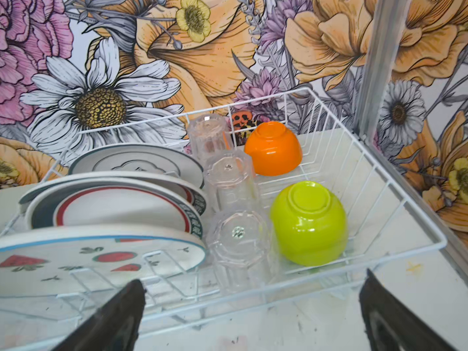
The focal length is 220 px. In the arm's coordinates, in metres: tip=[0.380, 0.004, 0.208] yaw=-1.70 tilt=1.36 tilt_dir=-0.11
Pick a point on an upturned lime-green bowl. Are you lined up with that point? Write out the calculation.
Upturned lime-green bowl: at (309, 224)
Where the gripper would land, going straight down: below the image
Gap right in the image ≈ 0.060 m
Gap up in the image ≈ 0.122 m
Image right, in the arm's axes = (cos(yaw), sin(yaw)) = (cos(-1.70), sin(-1.70)) = (-0.129, -0.992)
Image up, in the arm's axes = (-sin(yaw), cos(yaw)) = (0.992, -0.129)
Move = gap right · image right + gap up · image up = 0.060 · (-0.129, -0.992) + 0.122 · (0.992, -0.129) = (0.113, -0.075) m
New position = tip + move = (0.380, 0.004) + (0.113, -0.075) = (0.493, -0.071) m
Distance to move = √(0.113² + (-0.075)²) = 0.136 m
Lined up (within 0.02 m)? 0.136 ≥ 0.02, so no
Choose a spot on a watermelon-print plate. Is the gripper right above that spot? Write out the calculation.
Watermelon-print plate: at (72, 258)
Where the gripper would land, going straight down: below the image
Gap right in the image ≈ -0.185 m
Gap up in the image ≈ 0.076 m
Image right, in the arm's axes = (cos(yaw), sin(yaw)) = (cos(-1.70), sin(-1.70)) = (-0.129, -0.992)
Image up, in the arm's axes = (-sin(yaw), cos(yaw)) = (0.992, -0.129)
Move = gap right · image right + gap up · image up = -0.185 · (-0.129, -0.992) + 0.076 · (0.992, -0.129) = (0.099, 0.174) m
New position = tip + move = (0.380, 0.004) + (0.099, 0.174) = (0.479, 0.178) m
Distance to move = √(0.099² + 0.174²) = 0.200 m
Lined up (within 0.02 m)? 0.200 ≥ 0.02, so no
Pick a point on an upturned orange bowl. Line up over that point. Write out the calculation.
Upturned orange bowl: at (272, 149)
Where the gripper would land, going straight down: below the image
Gap right in the image ≈ 0.027 m
Gap up in the image ≈ 0.276 m
Image right, in the arm's axes = (cos(yaw), sin(yaw)) = (cos(-1.70), sin(-1.70)) = (-0.129, -0.992)
Image up, in the arm's axes = (-sin(yaw), cos(yaw)) = (0.992, -0.129)
Move = gap right · image right + gap up · image up = 0.027 · (-0.129, -0.992) + 0.276 · (0.992, -0.129) = (0.270, -0.062) m
New position = tip + move = (0.380, 0.004) + (0.270, -0.062) = (0.650, -0.058) m
Distance to move = √(0.270² + (-0.062)²) = 0.277 m
Lined up to begin with (within 0.02 m)? 0.277 ≥ 0.02, so no
